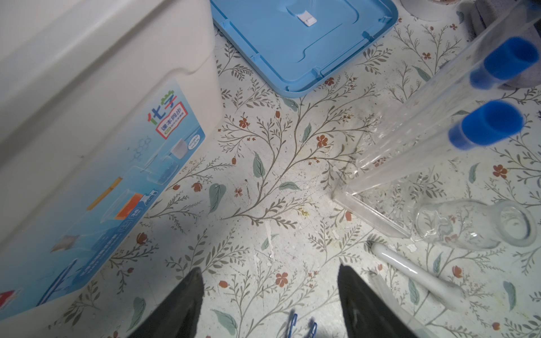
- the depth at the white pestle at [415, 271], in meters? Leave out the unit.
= 0.200
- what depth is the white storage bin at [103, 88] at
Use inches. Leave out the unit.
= 3.7
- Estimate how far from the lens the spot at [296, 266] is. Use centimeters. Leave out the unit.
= 21.0
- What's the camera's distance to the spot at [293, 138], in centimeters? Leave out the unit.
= 25.0
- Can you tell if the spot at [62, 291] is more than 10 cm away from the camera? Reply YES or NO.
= YES
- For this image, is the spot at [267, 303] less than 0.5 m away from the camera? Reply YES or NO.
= YES
